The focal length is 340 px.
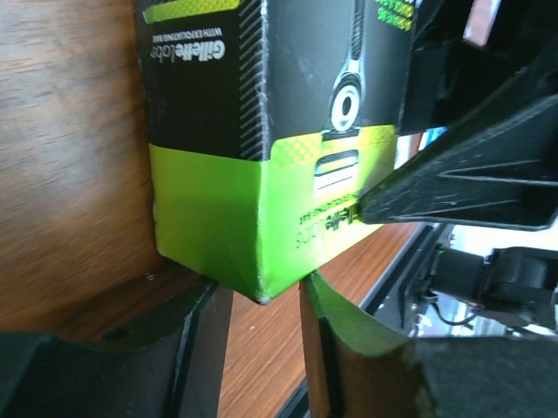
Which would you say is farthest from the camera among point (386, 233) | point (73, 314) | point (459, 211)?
point (386, 233)

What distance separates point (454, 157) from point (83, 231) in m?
0.135

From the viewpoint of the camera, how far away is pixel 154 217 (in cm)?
12.2

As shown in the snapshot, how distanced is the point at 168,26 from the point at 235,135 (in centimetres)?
3.6

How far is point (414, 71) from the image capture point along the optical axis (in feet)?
0.585

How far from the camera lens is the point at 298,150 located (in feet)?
0.330

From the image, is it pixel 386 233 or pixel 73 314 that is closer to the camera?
pixel 73 314

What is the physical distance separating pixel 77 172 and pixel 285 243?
0.221ft

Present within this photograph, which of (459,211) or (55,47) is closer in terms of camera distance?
(55,47)

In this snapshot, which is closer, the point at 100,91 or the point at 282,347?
the point at 100,91

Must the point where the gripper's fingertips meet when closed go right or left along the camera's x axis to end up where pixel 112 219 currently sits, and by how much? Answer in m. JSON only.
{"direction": "left", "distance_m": 0.050}

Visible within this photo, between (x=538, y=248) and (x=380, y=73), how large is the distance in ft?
1.222

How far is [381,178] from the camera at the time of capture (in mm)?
159

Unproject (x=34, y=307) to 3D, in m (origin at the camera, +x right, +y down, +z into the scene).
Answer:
(-0.075, 0.029, 0.101)

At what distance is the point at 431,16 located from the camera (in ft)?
0.533

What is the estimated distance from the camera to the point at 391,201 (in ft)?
0.466

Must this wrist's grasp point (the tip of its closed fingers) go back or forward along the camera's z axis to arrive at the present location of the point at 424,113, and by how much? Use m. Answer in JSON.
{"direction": "forward", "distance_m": 0.048}

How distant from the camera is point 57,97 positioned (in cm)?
9.4

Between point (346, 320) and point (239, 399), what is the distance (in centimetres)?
14.6

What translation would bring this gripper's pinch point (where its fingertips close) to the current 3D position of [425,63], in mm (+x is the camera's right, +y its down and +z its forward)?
(82, -102, 28)

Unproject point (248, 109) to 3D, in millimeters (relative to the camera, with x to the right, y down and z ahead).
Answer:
(-9, -26, 86)

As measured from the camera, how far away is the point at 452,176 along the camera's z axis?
0.136m

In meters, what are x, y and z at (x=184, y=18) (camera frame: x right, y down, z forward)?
(-0.026, -0.051, 0.088)

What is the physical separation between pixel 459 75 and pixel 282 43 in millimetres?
143

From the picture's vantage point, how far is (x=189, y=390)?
0.069 metres

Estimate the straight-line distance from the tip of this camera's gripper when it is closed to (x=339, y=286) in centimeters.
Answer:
13.8

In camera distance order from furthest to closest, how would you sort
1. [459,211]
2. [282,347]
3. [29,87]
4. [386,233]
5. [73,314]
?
[386,233], [282,347], [459,211], [73,314], [29,87]
